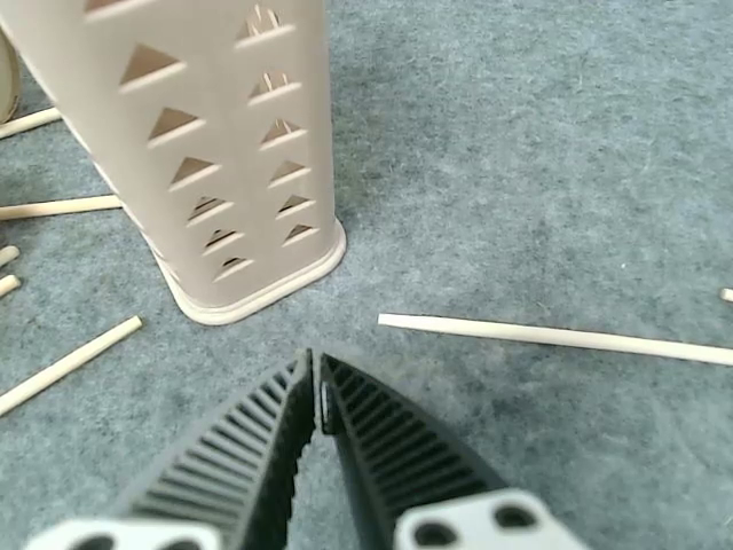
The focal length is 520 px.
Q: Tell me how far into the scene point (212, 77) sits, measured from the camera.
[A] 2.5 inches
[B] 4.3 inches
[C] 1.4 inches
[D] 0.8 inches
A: B
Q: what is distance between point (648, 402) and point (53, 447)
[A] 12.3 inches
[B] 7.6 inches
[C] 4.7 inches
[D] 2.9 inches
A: B
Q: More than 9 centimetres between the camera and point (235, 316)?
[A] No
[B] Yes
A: B
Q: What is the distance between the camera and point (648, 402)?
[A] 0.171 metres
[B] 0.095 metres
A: A
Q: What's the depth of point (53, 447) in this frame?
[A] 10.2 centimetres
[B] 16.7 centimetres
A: B
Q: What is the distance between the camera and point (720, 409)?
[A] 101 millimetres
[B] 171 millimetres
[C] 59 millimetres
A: B
